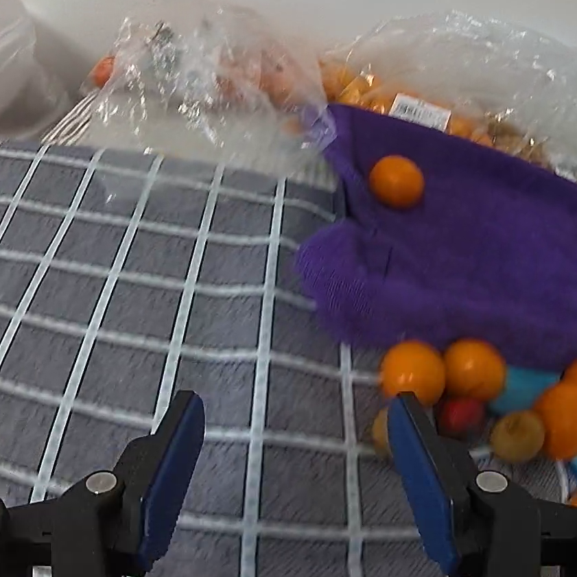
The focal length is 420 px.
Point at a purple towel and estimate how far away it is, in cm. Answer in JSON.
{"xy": [495, 258], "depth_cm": 27.9}
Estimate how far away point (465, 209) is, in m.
0.313
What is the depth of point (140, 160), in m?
0.260
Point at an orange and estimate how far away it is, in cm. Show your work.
Location: (411, 366)
Edges: (380, 363), (445, 379)
Apparent size = √((445 − 380)² + (379 − 363)²) = 67 px
Physical size ≈ 3.1 cm
Depth = focal length × physical size ÷ apparent size = 420 × 3.1 ÷ 67 = 19.4 cm
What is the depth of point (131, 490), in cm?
7.1
